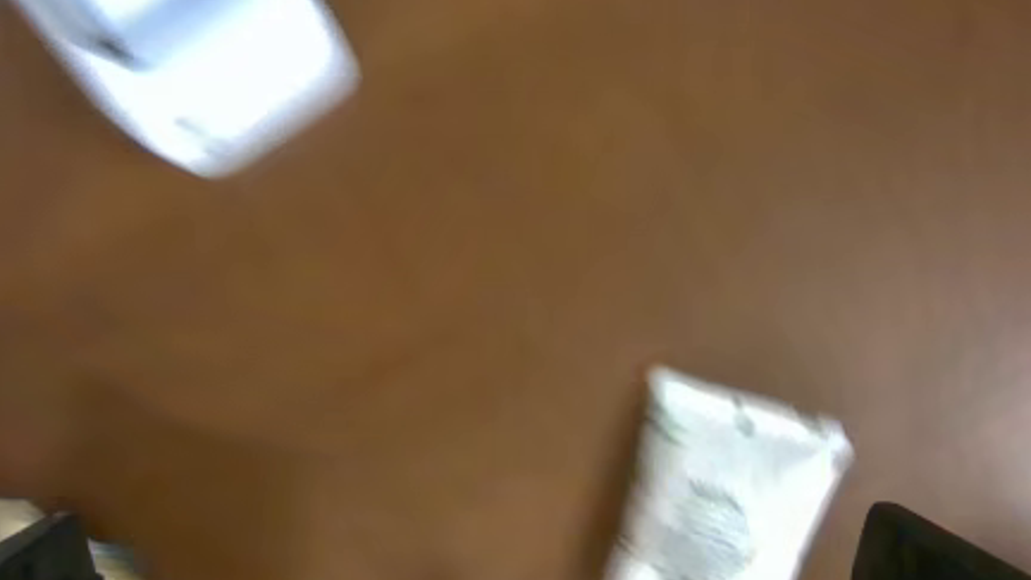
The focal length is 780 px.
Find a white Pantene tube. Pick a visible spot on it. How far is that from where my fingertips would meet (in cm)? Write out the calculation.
Where the fingertips would meet: at (473, 553), depth ≈ 9.5 cm
White Pantene tube: at (745, 459), depth ≈ 30.2 cm
Ahead = object depth − fingertip depth = 30.2 − 9.5 = 20.7 cm
Right of the fingertips ≈ 10.5 cm
Down from the fingertips ≈ 3.7 cm
Total distance = √(ahead² + right² + down²) = √(20.7² + 10.5² + 3.7²) = 23.5 cm
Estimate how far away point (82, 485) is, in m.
0.338
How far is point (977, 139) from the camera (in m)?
0.338
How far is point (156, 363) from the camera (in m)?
0.342
